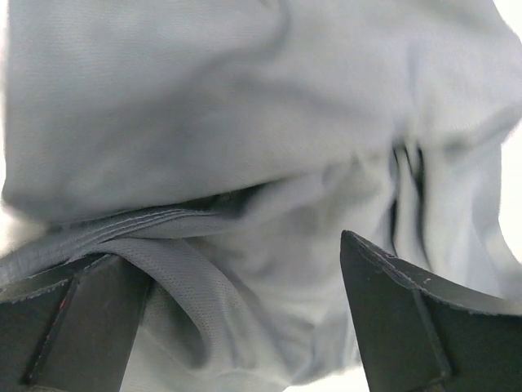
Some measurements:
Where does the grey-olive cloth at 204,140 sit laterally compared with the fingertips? Left by 1.9cm
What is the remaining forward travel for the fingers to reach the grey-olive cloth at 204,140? ~2.9cm
